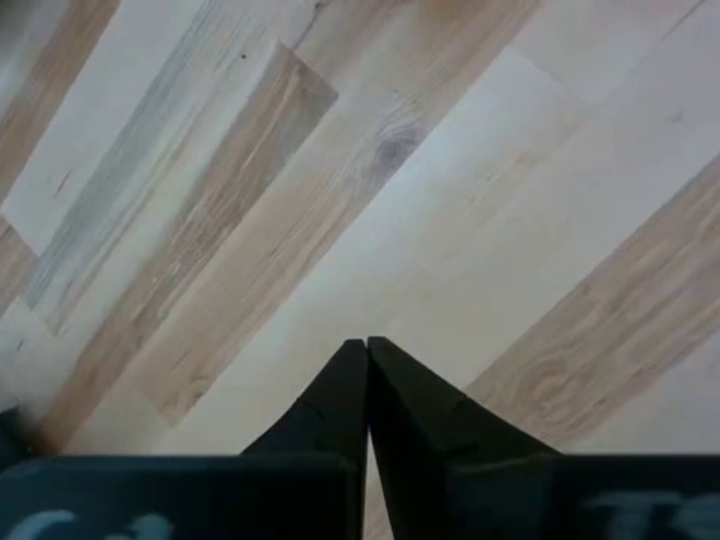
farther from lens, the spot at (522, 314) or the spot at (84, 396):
the spot at (84, 396)
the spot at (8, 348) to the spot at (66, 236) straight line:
8.9cm
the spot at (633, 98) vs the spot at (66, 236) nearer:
the spot at (633, 98)
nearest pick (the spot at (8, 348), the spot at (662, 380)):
the spot at (662, 380)
